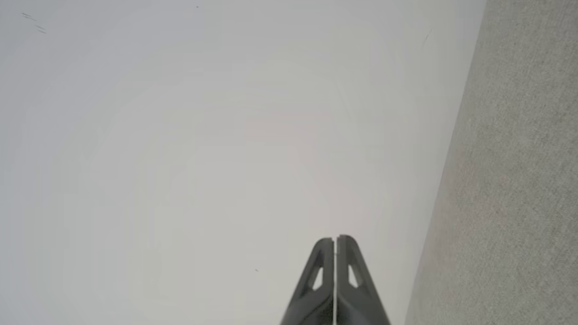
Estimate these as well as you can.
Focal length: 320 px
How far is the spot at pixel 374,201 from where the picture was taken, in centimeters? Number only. 58.3
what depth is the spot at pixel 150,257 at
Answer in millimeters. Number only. 664
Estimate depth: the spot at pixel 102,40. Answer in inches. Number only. 20.9
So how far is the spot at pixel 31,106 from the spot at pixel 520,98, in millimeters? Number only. 686
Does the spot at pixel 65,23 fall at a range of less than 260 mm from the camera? no
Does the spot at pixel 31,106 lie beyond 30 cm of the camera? yes
